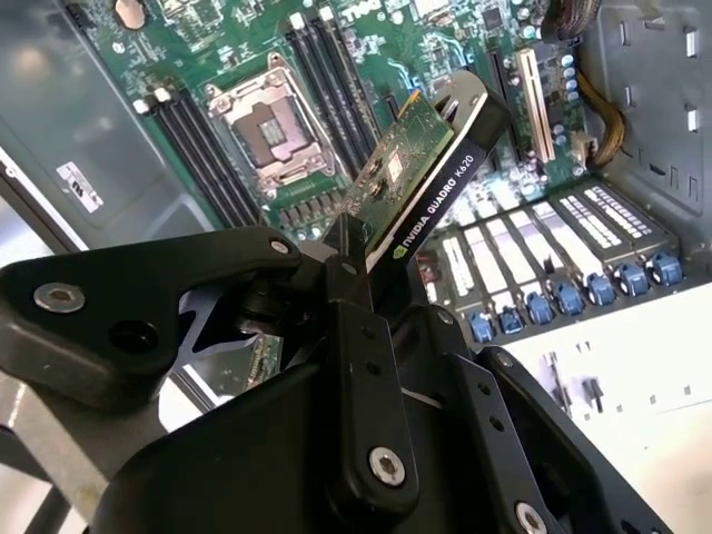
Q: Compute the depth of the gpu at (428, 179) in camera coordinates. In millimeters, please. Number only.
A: 137
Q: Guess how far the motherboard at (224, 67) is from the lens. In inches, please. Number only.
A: 12.9
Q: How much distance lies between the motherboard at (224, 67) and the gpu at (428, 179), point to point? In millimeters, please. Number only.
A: 256
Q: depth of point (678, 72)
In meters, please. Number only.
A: 0.228
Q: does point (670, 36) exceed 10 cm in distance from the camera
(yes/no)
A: Yes
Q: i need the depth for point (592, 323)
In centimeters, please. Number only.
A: 26.6
